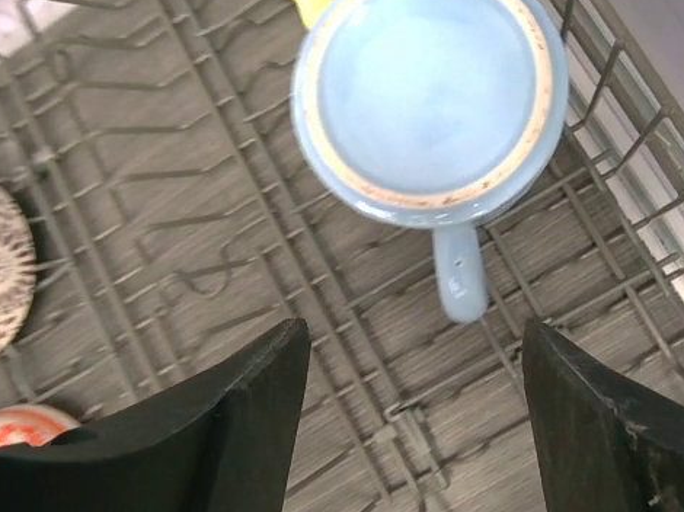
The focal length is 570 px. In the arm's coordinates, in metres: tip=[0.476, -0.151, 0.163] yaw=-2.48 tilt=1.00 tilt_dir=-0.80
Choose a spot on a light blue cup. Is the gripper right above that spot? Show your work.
Light blue cup: pixel (430, 86)
Going straight down, the gripper lands at: (463, 334)
Offset right in the image ~ -0.002 m
Offset up in the image ~ 0.087 m
Image right, in the arm's axes = (cos(yaw), sin(yaw)) = (cos(-2.48), sin(-2.48)) = (-0.789, -0.614)
Image up, in the arm's axes = (-sin(yaw), cos(yaw)) = (0.614, -0.789)
Move = offset right * image right + offset up * image up = -0.002 * (-0.789, -0.614) + 0.087 * (0.614, -0.789) = (0.055, -0.067) m
New position = tip + move = (0.476, -0.151) + (0.055, -0.067) = (0.531, -0.218) m
Length of the move = sqrt(0.055**2 + (-0.067)**2) = 0.087 m
Lined up (within 0.02 m)? 0.087 >= 0.02, so no
